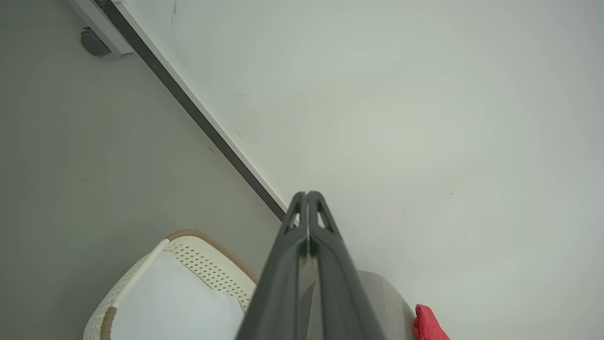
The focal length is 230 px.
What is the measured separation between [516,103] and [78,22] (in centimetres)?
111.1

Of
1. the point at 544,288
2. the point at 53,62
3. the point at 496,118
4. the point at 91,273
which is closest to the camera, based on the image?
the point at 91,273

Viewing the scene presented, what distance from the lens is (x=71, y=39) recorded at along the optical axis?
494 millimetres

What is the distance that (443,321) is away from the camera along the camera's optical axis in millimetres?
1115

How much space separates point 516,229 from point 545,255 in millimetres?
199

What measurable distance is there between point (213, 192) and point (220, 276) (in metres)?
0.273

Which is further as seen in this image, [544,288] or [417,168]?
[544,288]

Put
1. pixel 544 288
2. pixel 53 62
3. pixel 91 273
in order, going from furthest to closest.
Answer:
pixel 544 288 > pixel 53 62 > pixel 91 273

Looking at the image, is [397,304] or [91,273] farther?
[397,304]

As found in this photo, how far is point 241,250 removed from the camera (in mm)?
691

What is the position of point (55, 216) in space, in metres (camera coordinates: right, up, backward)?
(-0.419, -0.061, -0.368)

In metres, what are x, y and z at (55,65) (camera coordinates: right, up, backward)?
(-0.519, 0.242, -0.449)

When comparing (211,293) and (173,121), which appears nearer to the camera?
(211,293)

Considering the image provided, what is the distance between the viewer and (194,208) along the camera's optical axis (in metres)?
0.613

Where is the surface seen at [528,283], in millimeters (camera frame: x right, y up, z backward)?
(936, -424, -896)

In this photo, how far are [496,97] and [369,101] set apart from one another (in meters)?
0.323

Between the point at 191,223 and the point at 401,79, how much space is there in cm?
65.7

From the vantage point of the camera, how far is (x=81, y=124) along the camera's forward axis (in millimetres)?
456

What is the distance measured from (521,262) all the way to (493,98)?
2.247ft

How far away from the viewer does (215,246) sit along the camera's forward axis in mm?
446

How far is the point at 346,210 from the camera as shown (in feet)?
2.767

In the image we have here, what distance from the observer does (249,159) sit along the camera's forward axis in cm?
78.6

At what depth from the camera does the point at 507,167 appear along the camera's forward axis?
66.2 centimetres
